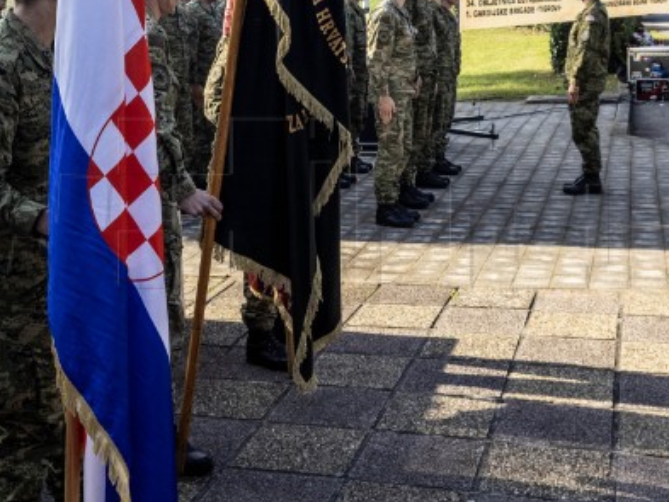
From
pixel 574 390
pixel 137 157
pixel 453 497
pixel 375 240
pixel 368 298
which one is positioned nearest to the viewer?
pixel 137 157

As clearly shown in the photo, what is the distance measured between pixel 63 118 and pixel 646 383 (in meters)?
3.67

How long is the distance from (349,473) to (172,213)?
1310 mm

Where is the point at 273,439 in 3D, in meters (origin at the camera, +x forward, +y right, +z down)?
(5.16, -0.27, 0.83)

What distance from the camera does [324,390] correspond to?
579cm

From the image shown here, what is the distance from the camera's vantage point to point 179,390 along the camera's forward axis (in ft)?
18.9

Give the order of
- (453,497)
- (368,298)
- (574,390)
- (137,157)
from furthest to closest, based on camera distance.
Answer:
1. (368,298)
2. (574,390)
3. (453,497)
4. (137,157)

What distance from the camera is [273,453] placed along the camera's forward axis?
501 cm

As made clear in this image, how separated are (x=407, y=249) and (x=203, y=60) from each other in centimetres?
315

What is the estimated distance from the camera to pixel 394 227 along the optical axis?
10212 millimetres

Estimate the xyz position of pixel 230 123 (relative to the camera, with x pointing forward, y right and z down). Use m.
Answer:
(4.92, -0.44, -0.54)

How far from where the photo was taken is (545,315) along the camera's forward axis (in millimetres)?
7149

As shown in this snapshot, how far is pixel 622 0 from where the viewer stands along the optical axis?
15419mm

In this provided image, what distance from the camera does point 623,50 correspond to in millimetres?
21777

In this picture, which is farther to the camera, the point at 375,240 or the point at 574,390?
the point at 375,240

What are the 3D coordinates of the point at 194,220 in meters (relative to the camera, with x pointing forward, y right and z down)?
(10.40, -1.24, -0.27)

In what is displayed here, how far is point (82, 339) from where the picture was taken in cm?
312

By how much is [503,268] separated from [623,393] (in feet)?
9.27

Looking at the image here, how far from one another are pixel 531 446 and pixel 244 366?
1759 millimetres

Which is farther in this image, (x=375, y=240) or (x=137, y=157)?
(x=375, y=240)

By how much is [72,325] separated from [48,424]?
65 centimetres

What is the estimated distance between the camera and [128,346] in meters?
3.18

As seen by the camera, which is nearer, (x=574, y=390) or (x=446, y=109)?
(x=574, y=390)
